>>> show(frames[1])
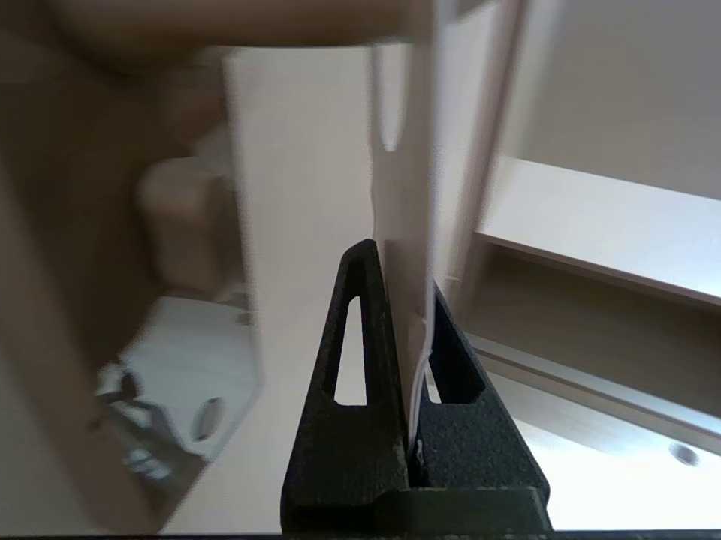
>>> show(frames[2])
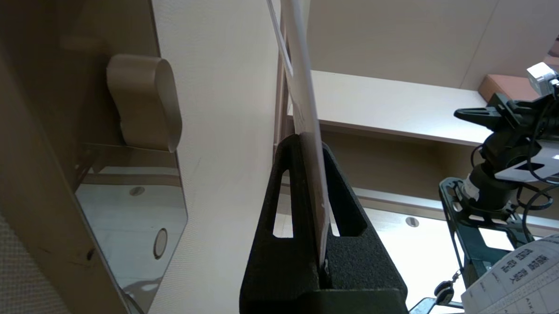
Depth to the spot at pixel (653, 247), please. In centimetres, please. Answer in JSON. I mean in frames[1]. {"value_cm": 116.8}
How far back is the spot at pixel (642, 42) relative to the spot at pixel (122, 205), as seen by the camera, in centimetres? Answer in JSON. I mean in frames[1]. {"value_cm": 107.9}
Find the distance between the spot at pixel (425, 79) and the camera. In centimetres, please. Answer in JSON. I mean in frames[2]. {"value_cm": 148.3}
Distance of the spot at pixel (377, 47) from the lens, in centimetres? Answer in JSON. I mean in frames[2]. {"value_cm": 143.2}
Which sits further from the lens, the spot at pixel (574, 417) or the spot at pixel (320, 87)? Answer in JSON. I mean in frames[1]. {"value": "spot at pixel (574, 417)"}
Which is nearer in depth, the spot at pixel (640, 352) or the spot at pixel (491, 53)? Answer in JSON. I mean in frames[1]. {"value": "spot at pixel (491, 53)"}
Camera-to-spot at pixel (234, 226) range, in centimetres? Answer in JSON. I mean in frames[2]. {"value_cm": 54.2}
